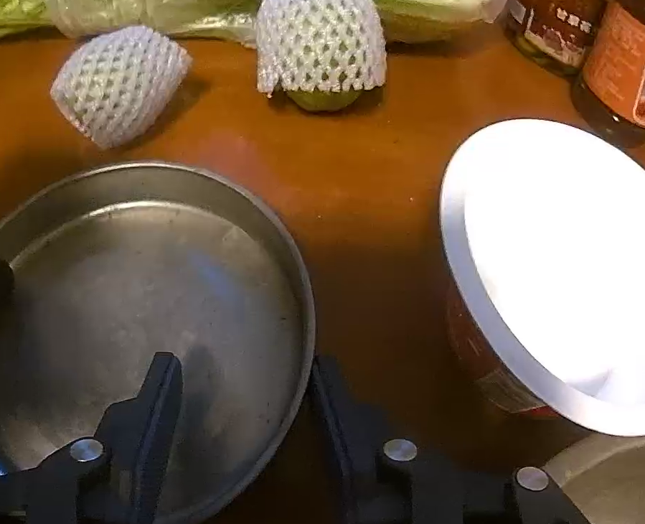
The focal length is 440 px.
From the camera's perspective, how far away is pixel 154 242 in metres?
0.162

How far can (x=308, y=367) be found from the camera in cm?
11.8

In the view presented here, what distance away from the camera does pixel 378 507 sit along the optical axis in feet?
0.230

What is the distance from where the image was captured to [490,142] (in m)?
0.133

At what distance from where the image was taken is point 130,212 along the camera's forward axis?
0.167 metres

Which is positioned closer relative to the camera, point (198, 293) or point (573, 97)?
point (198, 293)

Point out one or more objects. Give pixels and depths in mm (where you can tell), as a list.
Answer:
- chili jar (562, 6): 223 mm
- sauce bottle (636, 60)
- steel pan (140, 303): 150 mm

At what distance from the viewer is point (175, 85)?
190 mm

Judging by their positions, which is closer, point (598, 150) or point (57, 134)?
point (598, 150)

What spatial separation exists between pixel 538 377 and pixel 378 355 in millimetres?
65

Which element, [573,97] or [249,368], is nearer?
[249,368]

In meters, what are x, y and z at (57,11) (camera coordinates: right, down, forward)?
(-0.166, -0.166, 0.216)

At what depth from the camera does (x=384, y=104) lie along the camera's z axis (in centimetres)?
22.2

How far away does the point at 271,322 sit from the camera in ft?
0.472

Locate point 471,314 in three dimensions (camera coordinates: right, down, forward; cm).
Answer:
(3.6, 1.2, 10.0)

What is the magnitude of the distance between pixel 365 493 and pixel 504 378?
0.062m

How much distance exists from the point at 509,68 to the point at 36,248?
293 mm

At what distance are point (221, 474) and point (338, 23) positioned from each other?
175mm
